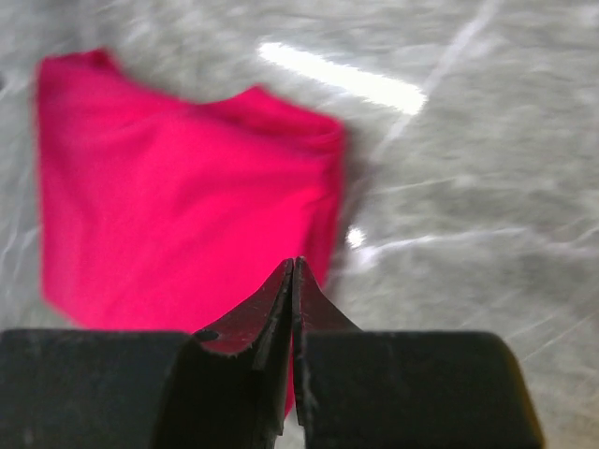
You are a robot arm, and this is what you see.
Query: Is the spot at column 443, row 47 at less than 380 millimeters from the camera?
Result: Yes
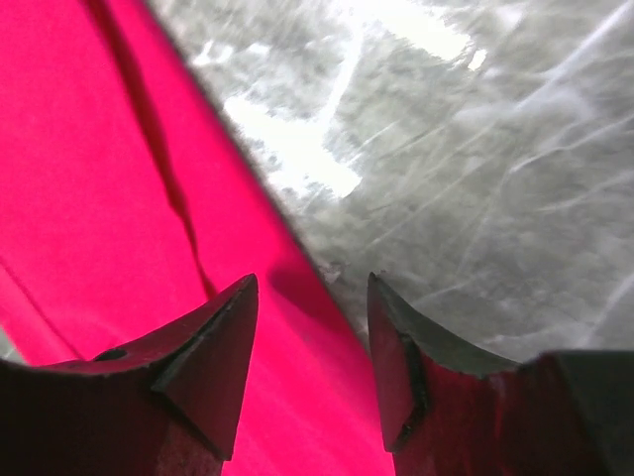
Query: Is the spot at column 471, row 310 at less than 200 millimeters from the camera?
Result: Yes
